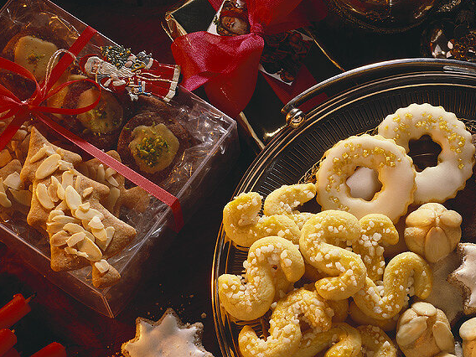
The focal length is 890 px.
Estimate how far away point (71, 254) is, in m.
0.555
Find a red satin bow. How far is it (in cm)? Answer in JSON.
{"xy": [246, 50], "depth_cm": 59.8}
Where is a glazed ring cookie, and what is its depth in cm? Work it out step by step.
Position in the image: (441, 136)
Opposite edges: (410, 106), (457, 191)
Size in pixels = √((457 − 410)² + (191 − 106)²) = 97 px
Real size ≈ 6.1 cm
Depth = focal length × real size ÷ size in pixels = 890 × 6.1 ÷ 97 = 56.0 cm
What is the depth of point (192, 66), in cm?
60.1
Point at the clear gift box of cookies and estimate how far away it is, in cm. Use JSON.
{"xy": [67, 149], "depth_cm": 59.2}
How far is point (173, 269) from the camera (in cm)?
62.4
